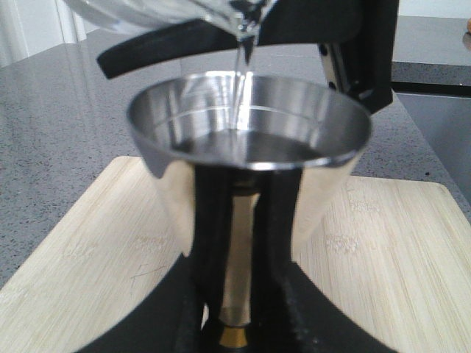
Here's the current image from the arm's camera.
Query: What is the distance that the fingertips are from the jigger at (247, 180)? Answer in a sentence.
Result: Distance from the claw tips to the jigger at (247, 180) is estimated at 6.7 cm.
